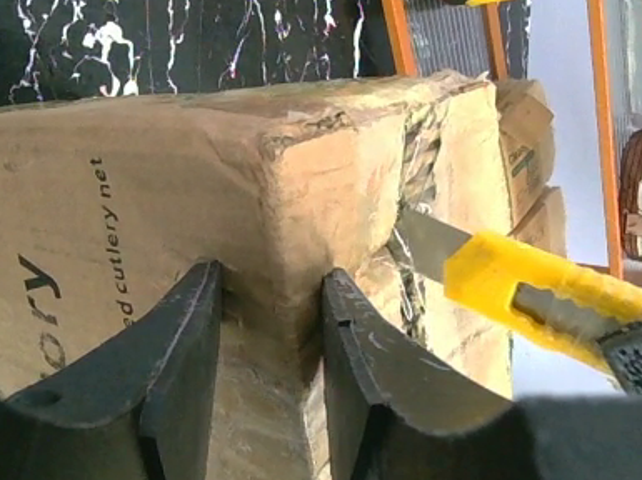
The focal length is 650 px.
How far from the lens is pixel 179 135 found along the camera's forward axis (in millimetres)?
138

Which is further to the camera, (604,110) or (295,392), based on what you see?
(604,110)

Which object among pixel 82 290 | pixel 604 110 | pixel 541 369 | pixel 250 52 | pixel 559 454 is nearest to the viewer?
pixel 559 454

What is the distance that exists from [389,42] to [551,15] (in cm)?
33.1

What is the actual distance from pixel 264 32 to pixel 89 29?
133mm

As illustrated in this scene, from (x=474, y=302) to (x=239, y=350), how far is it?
59 millimetres

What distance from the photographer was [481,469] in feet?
0.15

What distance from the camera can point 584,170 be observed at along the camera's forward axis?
30.62 inches

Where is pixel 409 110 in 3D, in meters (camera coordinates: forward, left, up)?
(0.163, -0.022, 0.032)

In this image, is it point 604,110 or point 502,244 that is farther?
point 604,110

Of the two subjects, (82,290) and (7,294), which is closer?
(82,290)

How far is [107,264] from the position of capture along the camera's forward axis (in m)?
0.17

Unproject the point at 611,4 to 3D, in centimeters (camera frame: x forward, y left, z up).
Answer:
(48.8, -21.7, 17.7)

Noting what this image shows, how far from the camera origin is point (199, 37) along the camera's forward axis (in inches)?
14.84

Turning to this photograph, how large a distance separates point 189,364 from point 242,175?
0.05 meters

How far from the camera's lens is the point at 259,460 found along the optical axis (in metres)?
0.15

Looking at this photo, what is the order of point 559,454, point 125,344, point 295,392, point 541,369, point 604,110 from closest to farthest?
point 559,454, point 125,344, point 295,392, point 604,110, point 541,369

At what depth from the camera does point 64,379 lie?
8.1 centimetres

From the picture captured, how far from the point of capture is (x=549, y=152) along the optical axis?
2.079 feet

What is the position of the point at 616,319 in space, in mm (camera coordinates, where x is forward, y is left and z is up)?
(143, -62, -17)

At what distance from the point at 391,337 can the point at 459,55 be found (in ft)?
1.81

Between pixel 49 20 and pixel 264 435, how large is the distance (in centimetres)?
24.6

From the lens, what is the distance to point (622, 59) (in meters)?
0.53
